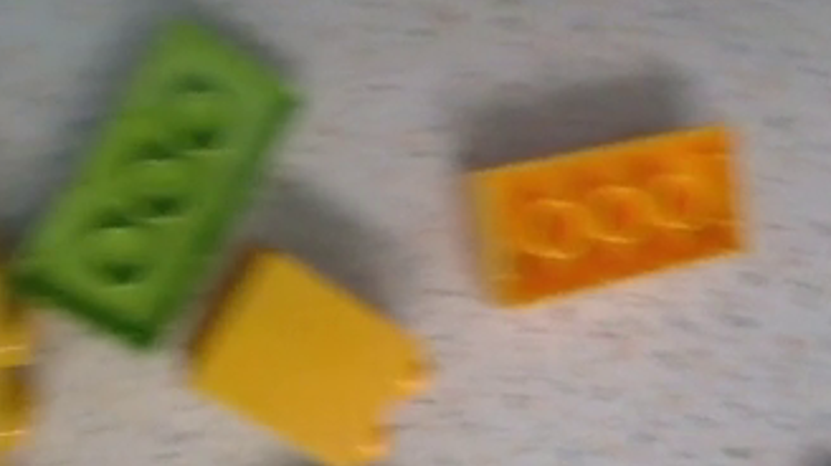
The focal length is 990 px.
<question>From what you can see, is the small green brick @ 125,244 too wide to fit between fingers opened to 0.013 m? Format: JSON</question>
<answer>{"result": true}</answer>
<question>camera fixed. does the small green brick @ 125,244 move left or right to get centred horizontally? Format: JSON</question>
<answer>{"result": "right"}</answer>
